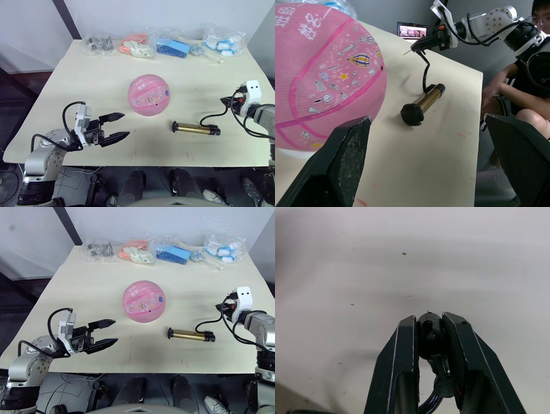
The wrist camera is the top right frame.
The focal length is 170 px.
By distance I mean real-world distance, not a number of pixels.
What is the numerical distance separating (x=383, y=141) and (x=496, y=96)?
0.84m

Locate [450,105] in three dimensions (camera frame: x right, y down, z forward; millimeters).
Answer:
(94, 4, 425)

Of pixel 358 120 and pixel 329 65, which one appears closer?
pixel 358 120

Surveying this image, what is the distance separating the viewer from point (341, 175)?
0.06 meters

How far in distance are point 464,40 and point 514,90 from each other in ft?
2.16

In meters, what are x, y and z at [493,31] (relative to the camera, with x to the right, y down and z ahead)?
(0.180, -0.161, 0.376)

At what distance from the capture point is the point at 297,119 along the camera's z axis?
147 mm

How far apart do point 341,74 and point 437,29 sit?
0.29 metres

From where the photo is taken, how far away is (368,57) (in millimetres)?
193

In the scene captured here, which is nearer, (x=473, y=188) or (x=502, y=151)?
(x=502, y=151)

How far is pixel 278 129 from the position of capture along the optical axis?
143mm

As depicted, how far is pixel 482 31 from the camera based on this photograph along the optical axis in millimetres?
383

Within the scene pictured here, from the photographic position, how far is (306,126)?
0.15 meters

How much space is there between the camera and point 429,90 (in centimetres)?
43.1

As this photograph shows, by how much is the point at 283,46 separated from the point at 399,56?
1.530 ft

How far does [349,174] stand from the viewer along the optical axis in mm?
68

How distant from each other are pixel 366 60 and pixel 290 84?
80 millimetres

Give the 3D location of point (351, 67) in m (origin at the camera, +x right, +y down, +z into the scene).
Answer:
(-0.067, -0.039, 0.179)

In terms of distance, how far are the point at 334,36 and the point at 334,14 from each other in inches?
1.16

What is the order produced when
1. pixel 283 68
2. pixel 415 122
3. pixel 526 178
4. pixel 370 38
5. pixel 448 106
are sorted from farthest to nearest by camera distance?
pixel 448 106
pixel 415 122
pixel 370 38
pixel 283 68
pixel 526 178

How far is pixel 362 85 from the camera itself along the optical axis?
18.3cm

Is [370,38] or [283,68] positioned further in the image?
[370,38]

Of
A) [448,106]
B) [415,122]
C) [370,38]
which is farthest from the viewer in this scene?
[448,106]
